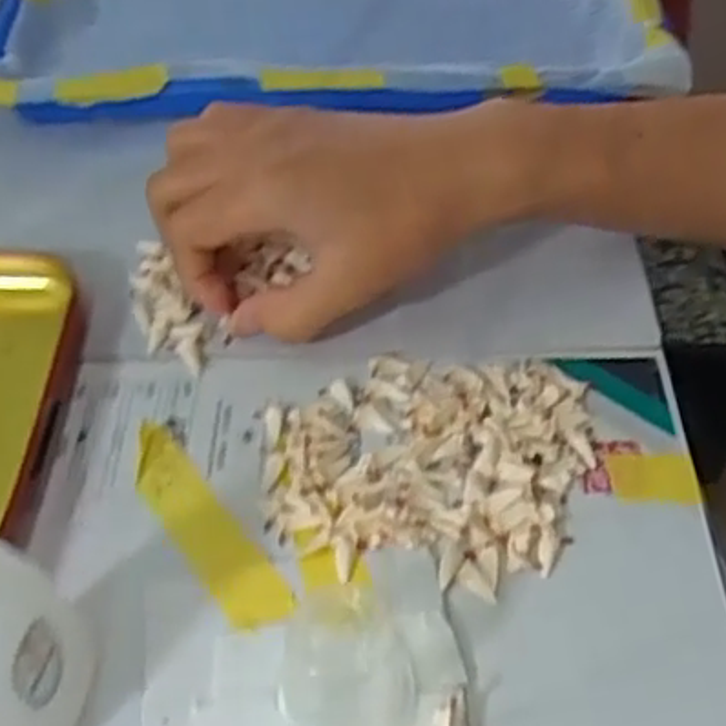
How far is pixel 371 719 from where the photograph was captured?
287 mm

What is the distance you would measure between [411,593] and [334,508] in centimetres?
3.9

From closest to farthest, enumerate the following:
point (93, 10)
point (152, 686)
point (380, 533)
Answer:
point (152, 686) → point (380, 533) → point (93, 10)

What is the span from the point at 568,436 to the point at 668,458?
0.034 meters

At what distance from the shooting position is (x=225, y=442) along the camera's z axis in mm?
361

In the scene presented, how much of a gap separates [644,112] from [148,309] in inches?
7.93

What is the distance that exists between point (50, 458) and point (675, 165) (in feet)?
0.808

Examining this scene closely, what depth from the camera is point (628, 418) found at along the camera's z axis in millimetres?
358

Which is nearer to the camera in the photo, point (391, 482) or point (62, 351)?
point (391, 482)

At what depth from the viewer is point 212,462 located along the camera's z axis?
35.7cm

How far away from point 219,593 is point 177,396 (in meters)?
0.086

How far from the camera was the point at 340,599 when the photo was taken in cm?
31.2

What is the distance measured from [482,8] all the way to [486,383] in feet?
0.894

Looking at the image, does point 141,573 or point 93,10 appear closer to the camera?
point 141,573

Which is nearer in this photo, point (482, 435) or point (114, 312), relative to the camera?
point (482, 435)

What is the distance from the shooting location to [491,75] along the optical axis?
45.0 cm

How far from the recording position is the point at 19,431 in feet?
1.214

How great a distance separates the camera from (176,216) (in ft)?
1.186

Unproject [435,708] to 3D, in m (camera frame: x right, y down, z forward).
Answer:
(0.020, 0.094, 0.288)

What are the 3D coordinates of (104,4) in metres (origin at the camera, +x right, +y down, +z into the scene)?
(-0.145, -0.201, 0.570)

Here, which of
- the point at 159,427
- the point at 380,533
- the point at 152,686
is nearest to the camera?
the point at 152,686

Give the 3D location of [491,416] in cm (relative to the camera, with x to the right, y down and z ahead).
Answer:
(4.4, 1.8, 35.7)

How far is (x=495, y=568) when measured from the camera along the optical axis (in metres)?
0.319
